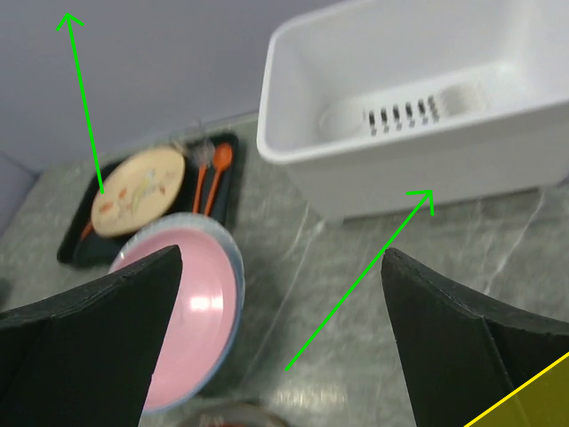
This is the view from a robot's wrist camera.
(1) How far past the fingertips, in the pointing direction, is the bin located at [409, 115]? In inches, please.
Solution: 14.2 inches
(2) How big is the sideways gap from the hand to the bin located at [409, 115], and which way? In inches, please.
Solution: 7.0 inches right
